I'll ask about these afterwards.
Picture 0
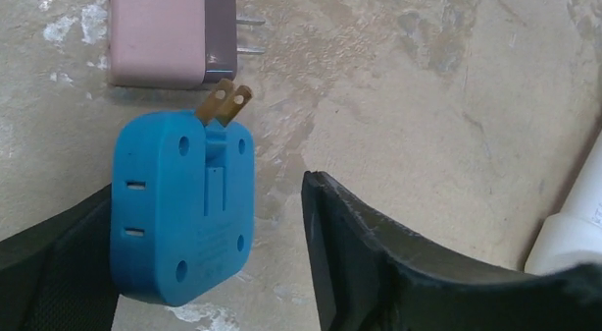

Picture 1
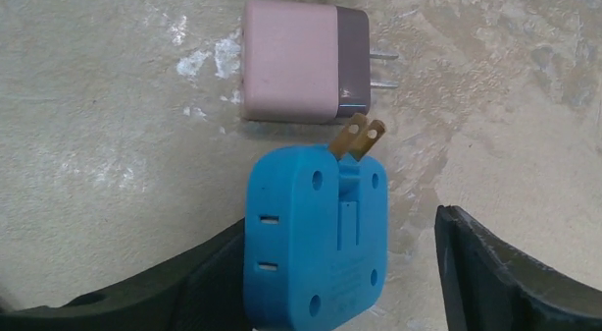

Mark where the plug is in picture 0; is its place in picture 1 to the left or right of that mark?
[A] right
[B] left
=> A
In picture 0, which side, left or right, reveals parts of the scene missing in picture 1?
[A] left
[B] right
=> B
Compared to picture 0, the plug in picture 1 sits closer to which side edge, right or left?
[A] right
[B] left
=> A
